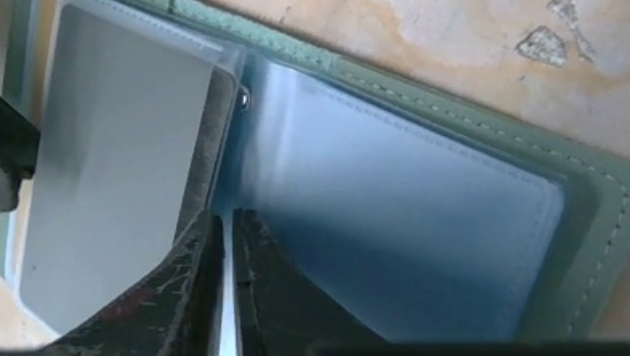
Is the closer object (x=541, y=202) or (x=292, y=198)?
(x=541, y=202)

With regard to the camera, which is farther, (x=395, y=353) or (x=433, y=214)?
(x=433, y=214)

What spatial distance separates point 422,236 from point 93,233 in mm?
92

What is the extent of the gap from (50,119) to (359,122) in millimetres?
96

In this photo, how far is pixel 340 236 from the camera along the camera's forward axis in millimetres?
141

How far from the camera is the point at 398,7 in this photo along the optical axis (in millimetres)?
128

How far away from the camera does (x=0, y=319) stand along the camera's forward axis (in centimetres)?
22.1

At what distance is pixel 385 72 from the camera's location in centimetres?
13.2

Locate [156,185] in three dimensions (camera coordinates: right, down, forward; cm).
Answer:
(-3.8, 0.2, 16.3)

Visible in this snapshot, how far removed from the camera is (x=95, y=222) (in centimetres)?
17.9

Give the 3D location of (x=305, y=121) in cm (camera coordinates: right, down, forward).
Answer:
(-0.2, -1.2, 14.1)

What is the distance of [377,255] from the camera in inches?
5.41

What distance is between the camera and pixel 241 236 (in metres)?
0.133

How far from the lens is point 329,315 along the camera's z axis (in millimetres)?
91

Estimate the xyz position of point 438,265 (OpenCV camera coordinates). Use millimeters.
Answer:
(22, 16, 131)

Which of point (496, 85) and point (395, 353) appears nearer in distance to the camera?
point (395, 353)

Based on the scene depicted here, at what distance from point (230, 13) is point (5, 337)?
0.141 meters

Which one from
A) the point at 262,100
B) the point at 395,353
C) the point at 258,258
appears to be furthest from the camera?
the point at 262,100

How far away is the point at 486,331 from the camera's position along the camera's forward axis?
5.03 inches

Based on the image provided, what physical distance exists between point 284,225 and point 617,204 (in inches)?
2.51

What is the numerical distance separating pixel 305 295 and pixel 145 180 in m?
0.080

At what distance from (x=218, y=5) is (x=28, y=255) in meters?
0.101

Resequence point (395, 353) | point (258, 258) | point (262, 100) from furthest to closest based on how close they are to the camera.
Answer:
point (262, 100) > point (258, 258) > point (395, 353)
